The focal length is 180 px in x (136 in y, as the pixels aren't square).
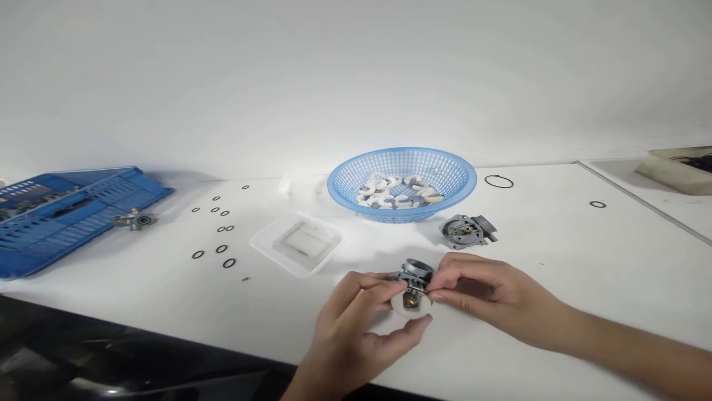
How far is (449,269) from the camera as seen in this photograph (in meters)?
0.197

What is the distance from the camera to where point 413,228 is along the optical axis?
0.342 meters

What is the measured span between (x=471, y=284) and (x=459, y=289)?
1.8 centimetres

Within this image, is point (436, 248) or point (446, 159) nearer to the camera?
point (436, 248)

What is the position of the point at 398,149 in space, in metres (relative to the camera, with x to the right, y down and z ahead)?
(0.097, -0.164, 0.440)

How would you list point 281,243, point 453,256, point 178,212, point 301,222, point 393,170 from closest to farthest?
1. point 453,256
2. point 281,243
3. point 301,222
4. point 393,170
5. point 178,212

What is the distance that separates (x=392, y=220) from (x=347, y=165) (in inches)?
8.12

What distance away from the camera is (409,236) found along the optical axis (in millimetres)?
326

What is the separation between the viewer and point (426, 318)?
189 millimetres

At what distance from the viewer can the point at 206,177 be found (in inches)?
29.14

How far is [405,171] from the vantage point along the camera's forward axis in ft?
1.542

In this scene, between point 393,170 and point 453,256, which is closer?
point 453,256

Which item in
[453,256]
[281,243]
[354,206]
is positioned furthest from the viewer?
[281,243]

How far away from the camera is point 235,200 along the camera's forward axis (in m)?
0.535

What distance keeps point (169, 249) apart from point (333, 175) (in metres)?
0.458

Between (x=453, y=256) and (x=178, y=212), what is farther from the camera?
(x=178, y=212)

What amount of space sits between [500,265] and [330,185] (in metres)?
0.300

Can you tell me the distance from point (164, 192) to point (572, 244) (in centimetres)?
113.9

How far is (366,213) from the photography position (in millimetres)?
288

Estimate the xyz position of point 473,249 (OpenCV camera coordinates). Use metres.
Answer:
(0.187, 0.109, 0.289)

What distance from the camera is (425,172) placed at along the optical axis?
442mm

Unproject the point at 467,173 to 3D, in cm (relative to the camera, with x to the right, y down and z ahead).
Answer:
(19.3, -6.0, 31.4)

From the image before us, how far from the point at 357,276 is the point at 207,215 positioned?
531mm
